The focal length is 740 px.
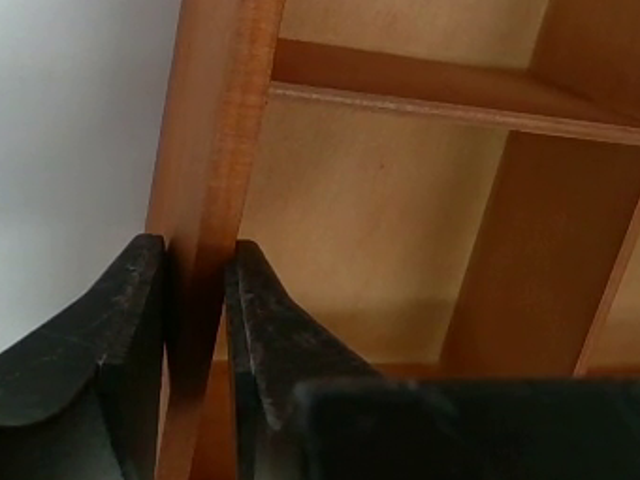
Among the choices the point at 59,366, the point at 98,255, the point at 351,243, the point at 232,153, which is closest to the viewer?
the point at 59,366

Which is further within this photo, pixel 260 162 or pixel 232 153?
pixel 260 162

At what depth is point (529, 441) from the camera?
1.37 inches

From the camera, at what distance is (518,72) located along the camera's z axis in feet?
0.593

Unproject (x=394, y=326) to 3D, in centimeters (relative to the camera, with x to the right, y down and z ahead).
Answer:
(1.9, 2.3, 20.3)

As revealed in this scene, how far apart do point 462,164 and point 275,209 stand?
0.157ft

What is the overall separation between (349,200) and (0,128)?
0.273 feet

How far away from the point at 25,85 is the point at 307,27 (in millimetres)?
62

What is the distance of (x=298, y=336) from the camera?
9.3 cm

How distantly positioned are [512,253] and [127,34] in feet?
0.344

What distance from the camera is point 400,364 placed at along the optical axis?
0.208 meters

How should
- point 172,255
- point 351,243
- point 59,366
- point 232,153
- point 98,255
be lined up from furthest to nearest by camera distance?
point 351,243 > point 98,255 > point 172,255 > point 232,153 > point 59,366

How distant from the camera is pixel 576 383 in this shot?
1.45 inches

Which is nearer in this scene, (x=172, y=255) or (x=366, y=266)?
(x=172, y=255)

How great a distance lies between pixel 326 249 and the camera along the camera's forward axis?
0.613 ft

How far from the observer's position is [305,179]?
177mm

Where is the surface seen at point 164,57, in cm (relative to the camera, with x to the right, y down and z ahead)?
(-3.3, -3.9, 15.3)

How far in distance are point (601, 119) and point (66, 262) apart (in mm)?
118

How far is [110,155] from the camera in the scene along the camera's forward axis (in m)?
0.158

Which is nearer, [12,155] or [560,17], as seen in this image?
[12,155]

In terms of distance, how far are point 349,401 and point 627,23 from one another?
0.146m

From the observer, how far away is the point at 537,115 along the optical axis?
0.470ft

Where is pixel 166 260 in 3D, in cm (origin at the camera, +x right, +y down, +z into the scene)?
(-2.9, 0.4, 13.9)
